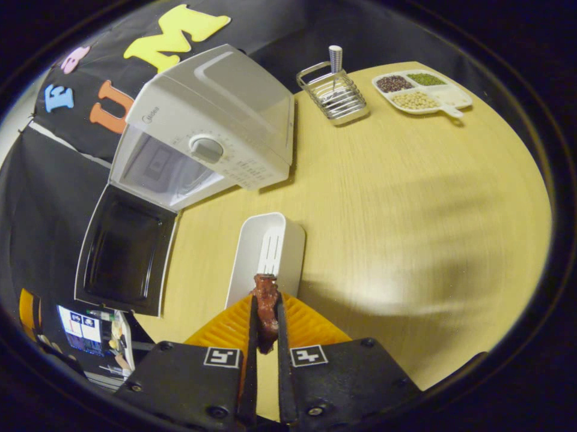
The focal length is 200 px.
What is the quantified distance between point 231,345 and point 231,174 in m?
0.246

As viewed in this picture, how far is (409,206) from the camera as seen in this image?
191 millimetres

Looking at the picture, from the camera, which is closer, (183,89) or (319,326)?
(319,326)

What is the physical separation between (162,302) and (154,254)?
15.0 cm

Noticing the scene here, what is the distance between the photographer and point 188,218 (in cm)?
45.8

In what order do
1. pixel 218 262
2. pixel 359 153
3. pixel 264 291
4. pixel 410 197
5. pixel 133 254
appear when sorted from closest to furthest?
pixel 264 291 < pixel 410 197 < pixel 359 153 < pixel 218 262 < pixel 133 254

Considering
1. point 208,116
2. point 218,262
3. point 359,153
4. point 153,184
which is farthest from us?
point 153,184

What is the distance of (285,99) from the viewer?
31.9cm

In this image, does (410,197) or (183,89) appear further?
(410,197)

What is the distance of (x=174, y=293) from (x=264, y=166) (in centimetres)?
38.1

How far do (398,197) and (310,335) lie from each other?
193 mm

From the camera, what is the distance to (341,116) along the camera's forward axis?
0.931 ft

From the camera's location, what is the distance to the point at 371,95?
288 mm

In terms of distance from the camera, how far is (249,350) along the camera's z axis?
69 mm

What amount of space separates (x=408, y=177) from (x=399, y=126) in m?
0.108

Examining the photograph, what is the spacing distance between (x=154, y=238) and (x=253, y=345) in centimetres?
48.9

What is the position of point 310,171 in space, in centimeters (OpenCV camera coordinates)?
(3.6, -8.0, 29.9)

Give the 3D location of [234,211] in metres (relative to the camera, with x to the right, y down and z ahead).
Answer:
(-0.103, -0.010, 0.355)

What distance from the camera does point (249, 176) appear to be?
0.268m

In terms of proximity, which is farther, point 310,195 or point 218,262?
point 218,262

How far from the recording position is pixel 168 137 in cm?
18.4

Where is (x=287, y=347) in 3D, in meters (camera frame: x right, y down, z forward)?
(0.003, 0.071, 0.072)

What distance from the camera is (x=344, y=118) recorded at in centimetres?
28.5
